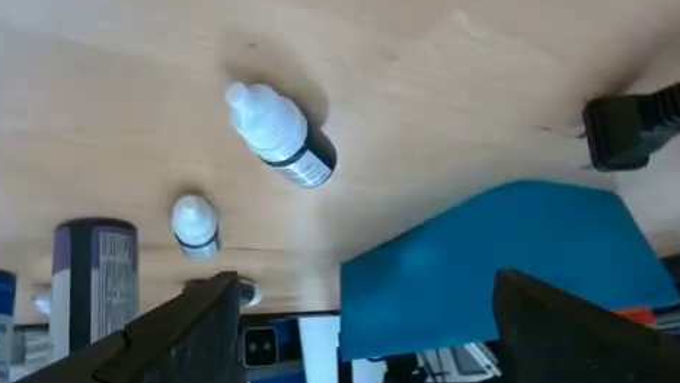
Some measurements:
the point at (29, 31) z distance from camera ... 4.0 inches
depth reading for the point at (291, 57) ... 5.0 inches
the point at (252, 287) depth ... 14.9 inches
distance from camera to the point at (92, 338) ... 2.6 inches
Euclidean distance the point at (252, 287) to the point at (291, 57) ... 11.1 inches
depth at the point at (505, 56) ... 5.6 inches
